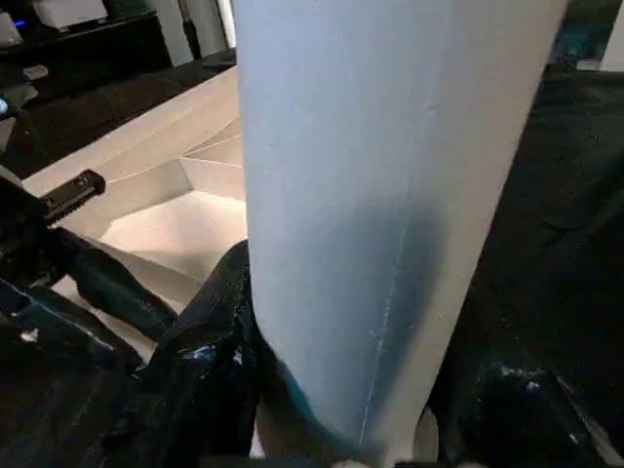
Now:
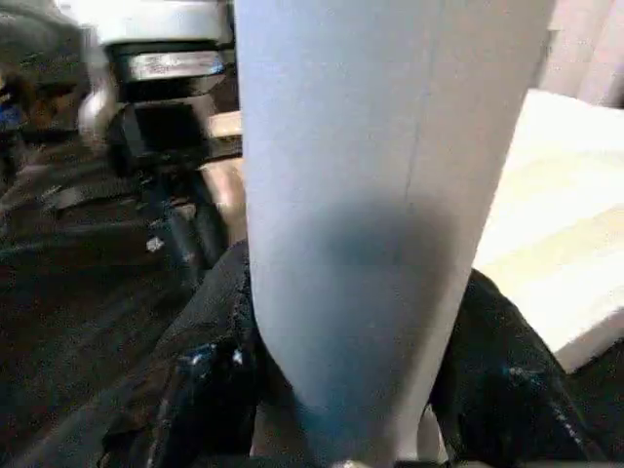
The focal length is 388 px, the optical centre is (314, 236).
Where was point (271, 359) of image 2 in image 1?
on the gripper
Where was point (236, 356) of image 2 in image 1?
on the gripper
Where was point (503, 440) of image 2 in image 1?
on the gripper
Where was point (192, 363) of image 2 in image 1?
on the gripper
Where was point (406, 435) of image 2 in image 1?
moved
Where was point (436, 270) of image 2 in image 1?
on the gripper
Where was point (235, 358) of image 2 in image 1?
on the gripper
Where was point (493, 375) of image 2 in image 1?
on the gripper
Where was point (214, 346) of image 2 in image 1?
on the gripper
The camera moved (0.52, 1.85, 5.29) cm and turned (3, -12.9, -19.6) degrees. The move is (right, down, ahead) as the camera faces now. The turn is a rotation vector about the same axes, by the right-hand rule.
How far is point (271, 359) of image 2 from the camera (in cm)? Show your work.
In image 1: it moves with the camera, so can't triangulate
Depth ≈ 7.6 cm
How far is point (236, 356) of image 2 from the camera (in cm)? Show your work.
In image 1: it moves with the camera, so can't triangulate
Depth ≈ 6.9 cm
